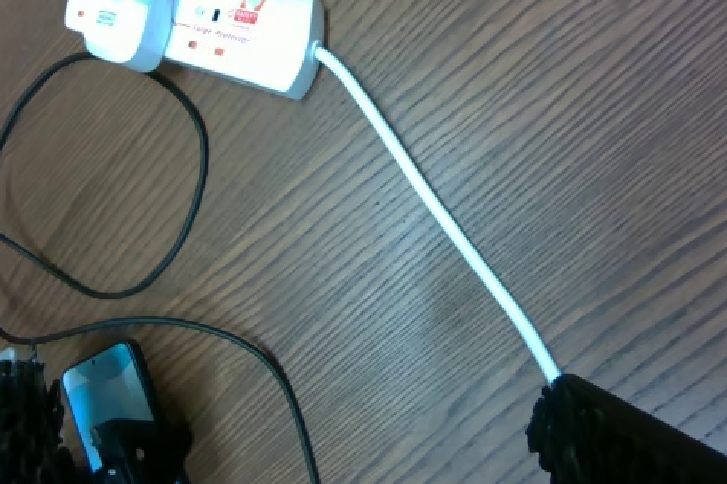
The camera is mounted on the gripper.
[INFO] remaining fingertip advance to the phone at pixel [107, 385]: 204 mm
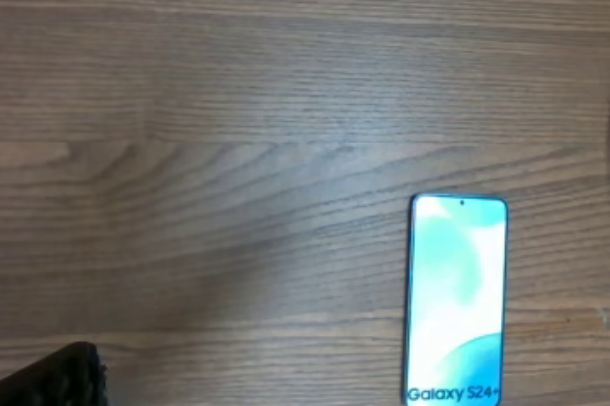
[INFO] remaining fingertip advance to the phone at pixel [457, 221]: 281 mm
